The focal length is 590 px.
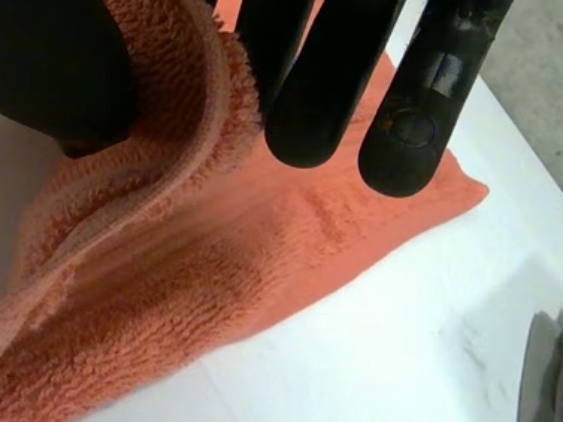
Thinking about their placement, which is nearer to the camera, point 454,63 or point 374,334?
point 454,63

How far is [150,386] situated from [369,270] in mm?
140

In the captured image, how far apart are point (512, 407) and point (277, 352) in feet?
0.545

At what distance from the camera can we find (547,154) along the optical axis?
635mm

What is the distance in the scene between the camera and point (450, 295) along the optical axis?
328mm

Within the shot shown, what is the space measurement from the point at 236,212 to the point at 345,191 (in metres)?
0.081

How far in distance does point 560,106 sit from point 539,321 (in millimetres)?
304

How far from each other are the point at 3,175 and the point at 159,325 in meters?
0.063

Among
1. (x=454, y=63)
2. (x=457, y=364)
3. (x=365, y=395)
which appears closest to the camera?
(x=454, y=63)

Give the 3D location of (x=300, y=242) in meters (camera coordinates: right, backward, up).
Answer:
(0.007, -0.246, -0.013)

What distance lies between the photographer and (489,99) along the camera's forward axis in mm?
610

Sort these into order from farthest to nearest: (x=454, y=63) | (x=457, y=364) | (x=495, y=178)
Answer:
1. (x=495, y=178)
2. (x=457, y=364)
3. (x=454, y=63)

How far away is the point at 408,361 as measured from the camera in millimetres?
270

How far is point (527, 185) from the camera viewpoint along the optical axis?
1.800 feet

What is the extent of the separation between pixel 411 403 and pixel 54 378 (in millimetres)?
164

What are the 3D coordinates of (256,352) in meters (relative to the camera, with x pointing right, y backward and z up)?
(-0.009, -0.205, -0.048)

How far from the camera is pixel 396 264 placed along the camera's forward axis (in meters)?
0.303

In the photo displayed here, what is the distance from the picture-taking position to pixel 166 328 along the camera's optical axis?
0.173 meters

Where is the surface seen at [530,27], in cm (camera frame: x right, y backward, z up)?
(24.7, -60.4, 18.4)

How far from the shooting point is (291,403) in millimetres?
206

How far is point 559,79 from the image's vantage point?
1.993ft

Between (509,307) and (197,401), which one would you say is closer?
(197,401)

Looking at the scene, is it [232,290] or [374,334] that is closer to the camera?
[232,290]
